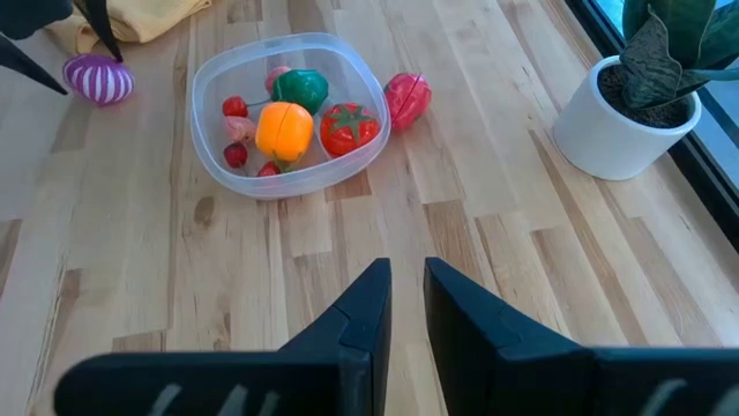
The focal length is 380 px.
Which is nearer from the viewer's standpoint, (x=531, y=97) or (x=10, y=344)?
(x=10, y=344)

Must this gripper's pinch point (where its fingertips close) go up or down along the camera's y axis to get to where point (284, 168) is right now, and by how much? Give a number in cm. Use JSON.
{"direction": "up", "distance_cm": 5.8}

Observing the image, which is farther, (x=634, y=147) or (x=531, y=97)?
(x=531, y=97)

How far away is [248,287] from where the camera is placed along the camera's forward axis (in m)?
0.316

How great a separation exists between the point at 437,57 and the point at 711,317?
14.87 inches

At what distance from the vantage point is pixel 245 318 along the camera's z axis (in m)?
0.304

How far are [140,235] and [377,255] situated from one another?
0.697ft

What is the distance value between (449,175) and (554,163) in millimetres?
114

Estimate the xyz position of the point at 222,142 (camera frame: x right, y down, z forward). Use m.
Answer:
(-0.154, -0.068, 0.375)

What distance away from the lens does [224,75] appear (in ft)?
1.258

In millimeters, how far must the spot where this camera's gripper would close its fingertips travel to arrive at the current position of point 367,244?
231

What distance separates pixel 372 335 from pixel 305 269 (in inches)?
10.66

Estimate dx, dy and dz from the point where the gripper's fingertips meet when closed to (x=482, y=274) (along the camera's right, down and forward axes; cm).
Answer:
(8.3, 3.8, 22.1)

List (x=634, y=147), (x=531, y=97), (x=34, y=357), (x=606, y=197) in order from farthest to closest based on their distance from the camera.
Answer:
1. (x=531, y=97)
2. (x=606, y=197)
3. (x=634, y=147)
4. (x=34, y=357)

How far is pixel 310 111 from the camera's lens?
14.64 inches

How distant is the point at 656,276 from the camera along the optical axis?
0.336 meters

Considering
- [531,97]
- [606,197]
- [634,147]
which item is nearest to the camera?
[634,147]

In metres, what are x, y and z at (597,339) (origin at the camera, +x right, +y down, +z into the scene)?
(0.184, 0.107, 0.309)

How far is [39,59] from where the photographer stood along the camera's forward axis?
42.4 cm

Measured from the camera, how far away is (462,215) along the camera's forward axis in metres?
0.357

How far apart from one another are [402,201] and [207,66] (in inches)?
9.31

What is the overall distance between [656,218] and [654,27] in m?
0.195

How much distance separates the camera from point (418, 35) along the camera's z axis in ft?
1.558

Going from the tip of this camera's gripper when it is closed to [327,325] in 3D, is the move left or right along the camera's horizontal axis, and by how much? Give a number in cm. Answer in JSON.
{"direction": "left", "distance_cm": 1.9}

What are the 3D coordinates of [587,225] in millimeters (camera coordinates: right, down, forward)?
(203, 15, 358)

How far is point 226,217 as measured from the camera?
345 mm
